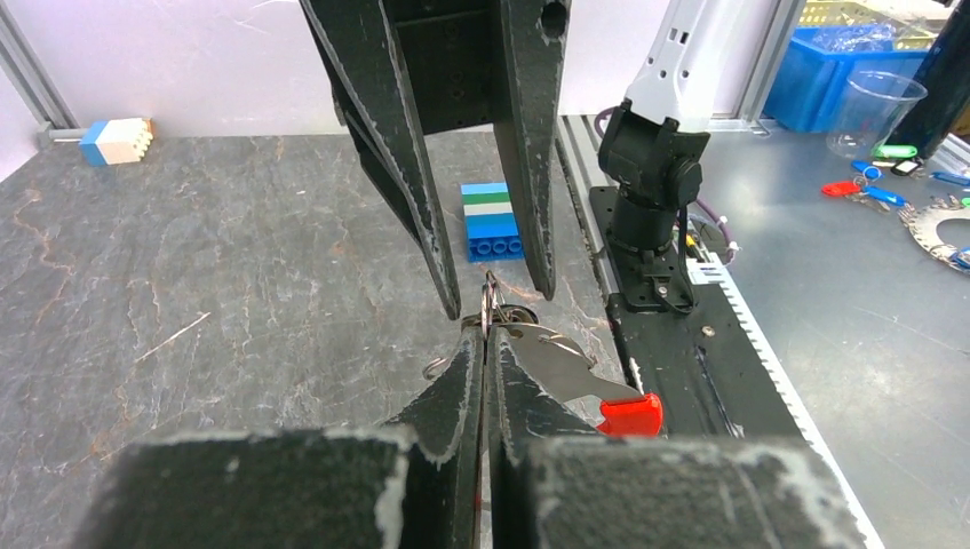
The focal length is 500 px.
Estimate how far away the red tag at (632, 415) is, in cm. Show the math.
Actual span ~ 2.0 cm
Edges: (602, 415), (662, 415)
Span in the image = 662 - 602 = 60 px
Depth = focal length * actual span / span in the image = 500 * 2.0 / 60 = 16.7 cm
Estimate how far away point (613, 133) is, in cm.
43.8
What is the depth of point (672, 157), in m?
0.414
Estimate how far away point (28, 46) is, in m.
0.645
